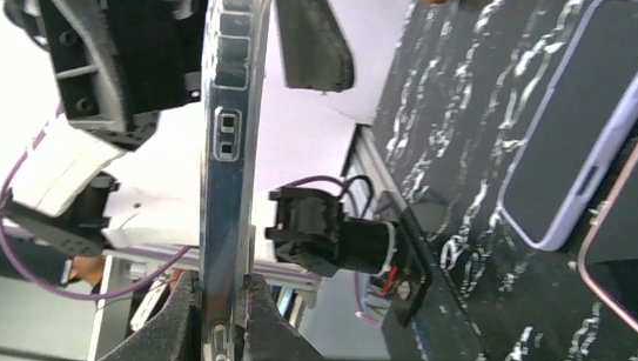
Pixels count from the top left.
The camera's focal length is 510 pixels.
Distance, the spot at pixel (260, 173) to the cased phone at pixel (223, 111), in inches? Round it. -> Roughly 31in in a straight line.
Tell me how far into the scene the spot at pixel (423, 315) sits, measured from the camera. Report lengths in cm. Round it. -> The camera is 50cm from the spot at pixel (423, 315).
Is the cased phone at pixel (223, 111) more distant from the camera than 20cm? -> no
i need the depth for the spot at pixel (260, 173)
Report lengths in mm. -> 881mm.
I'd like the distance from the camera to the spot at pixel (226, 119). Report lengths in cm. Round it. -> Approximately 10cm.
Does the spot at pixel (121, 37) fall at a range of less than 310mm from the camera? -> yes
